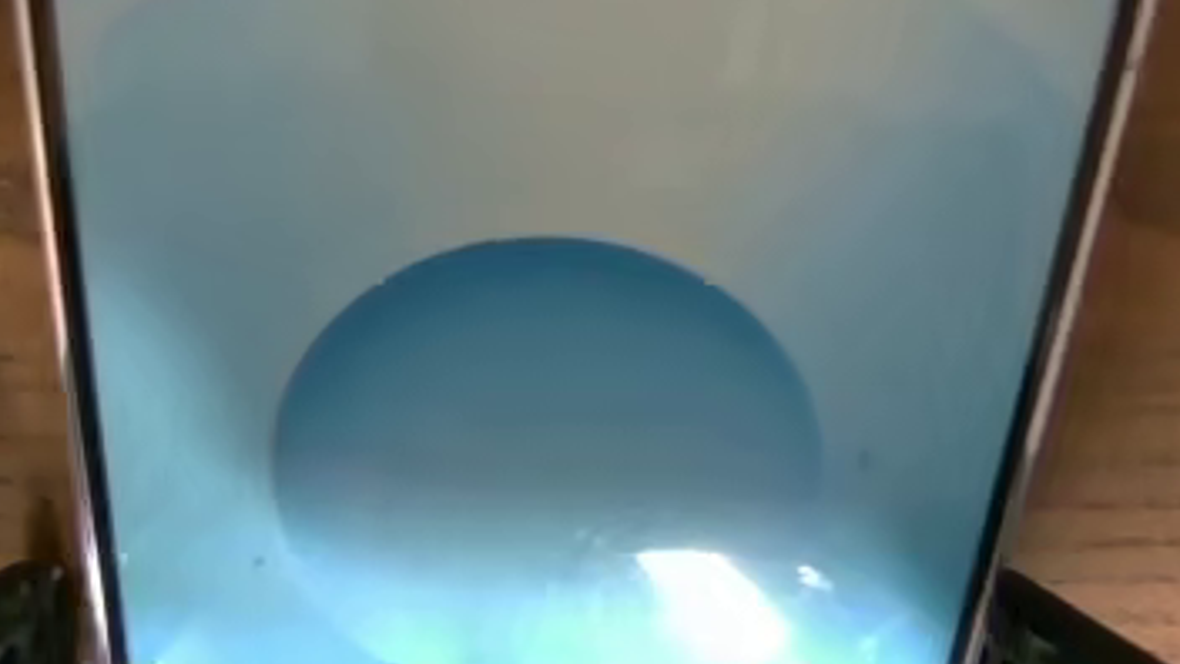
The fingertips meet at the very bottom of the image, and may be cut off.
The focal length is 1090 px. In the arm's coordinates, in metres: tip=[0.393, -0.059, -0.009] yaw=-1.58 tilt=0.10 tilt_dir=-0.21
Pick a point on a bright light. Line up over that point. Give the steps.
Bright light: at (722, 618)
Where the gripper would land: (494, 631)
Gap right in the image ≈ 0.017 m
Gap up in the image ≈ 0.008 m
Image right, in the arm's axes = (cos(yaw), sin(yaw)) = (cos(-1.58), sin(-1.58)) = (-0.009, -1.000)
Image up, in the arm's axes = (-sin(yaw), cos(yaw)) = (1.000, -0.009)
Move = gap right × image right + gap up × image up = 0.017 × (-0.009, -1.000) + 0.008 × (1.000, -0.009) = (0.008, -0.017) m
Target = tip + move = (0.393, -0.059) + (0.008, -0.017) = (0.401, -0.076) m
Length of the move = √(0.008² + (-0.017)²) = 0.019 m
Lined up before the move (within 0.02 m)? 0.019 < 0.02, so yes
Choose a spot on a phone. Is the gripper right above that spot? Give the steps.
Phone: at (581, 122)
Where the gripper would land: (494, 631)
Gap right in the image ≈ 0.005 m
Gap up in the image ≈ 0.048 m
Image right, in the arm's axes = (cos(yaw), sin(yaw)) = (cos(-1.58), sin(-1.58)) = (-0.009, -1.000)
Image up, in the arm's axes = (-sin(yaw), cos(yaw)) = (1.000, -0.009)
Move = gap right × image right + gap up × image up = 0.005 × (-0.009, -1.000) + 0.048 × (1.000, -0.009) = (0.048, -0.005) m
Target = tip + move = (0.393, -0.059) + (0.048, -0.005) = (0.441, -0.064) m
Length of the move = √(0.048² + (-0.005)²) = 0.048 m
Lined up (within 0.02 m)? 0.048 ≥ 0.02, so no
